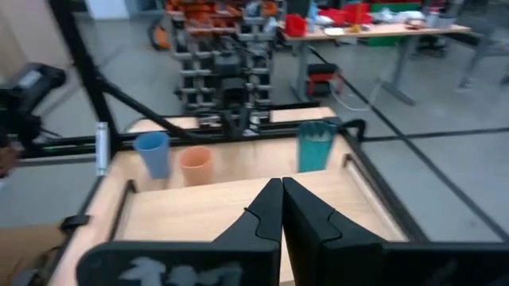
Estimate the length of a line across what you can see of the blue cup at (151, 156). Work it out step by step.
True size ≈ 11.7 cm
Endpoints: (151, 133), (151, 176)
Size in pixels = 176 - 133 = 43 px
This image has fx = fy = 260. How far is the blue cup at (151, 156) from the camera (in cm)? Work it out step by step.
Depth = focal length · true size / size in pixels = 260 · 11.7 / 43 = 70.7 cm
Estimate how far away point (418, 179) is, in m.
1.848
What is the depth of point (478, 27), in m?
2.846
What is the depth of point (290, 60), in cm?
381.8
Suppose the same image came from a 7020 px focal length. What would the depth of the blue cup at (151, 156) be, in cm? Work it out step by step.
Depth = focal length · true size / size in pixels = 7020 · 11.7 / 43 = 1910.1 cm
